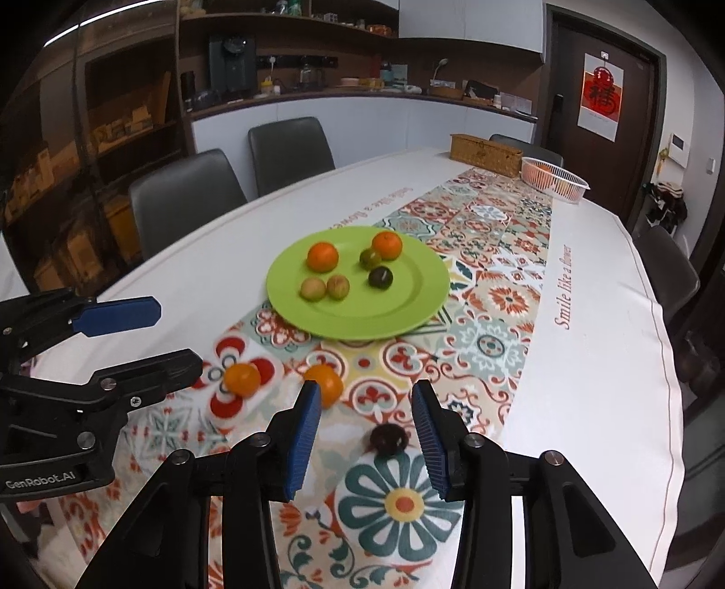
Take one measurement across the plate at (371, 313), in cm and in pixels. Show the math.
True size ≈ 21.5 cm
Edge pixels: (266, 283), (449, 283)
Size in the image = 449 - 266 = 183 px
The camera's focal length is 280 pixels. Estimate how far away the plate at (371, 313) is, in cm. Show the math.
Depth = focal length * true size / size in the image = 280 * 21.5 / 183 = 32.9 cm
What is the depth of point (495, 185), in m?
0.69
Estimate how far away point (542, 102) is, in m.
1.24
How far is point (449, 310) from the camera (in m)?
0.31
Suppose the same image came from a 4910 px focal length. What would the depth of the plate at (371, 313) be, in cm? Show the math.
Depth = focal length * true size / size in the image = 4910 * 21.5 / 183 = 576.9 cm
